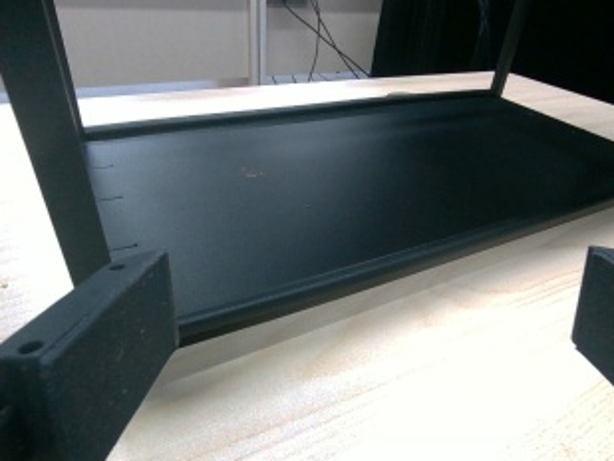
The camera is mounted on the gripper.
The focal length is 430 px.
Camera-to-pixel (259, 72) range?
Its depth is about 1.5 meters.
What is the distance between the camera and pixel (181, 18)?
That's 1.3 meters.
How far away does pixel (533, 293) sit from the point where this was shot?
Roughly 0.2 meters from the viewpoint.
How far away from the viewer does pixel (144, 34) sit?
It's about 1.3 meters away.
Do you think pixel (295, 394) or pixel (241, 58) is closer to the camera?
Pixel (295, 394), it seems.
Distance of pixel (247, 386) from camera < 0.2 meters? Yes or no?
Yes.
Any idea how far pixel (533, 293) is from pixel (241, 58)?
Around 1.5 meters, point to point.
Pixel (259, 72) and pixel (295, 394): distance?
It's about 1.5 meters.
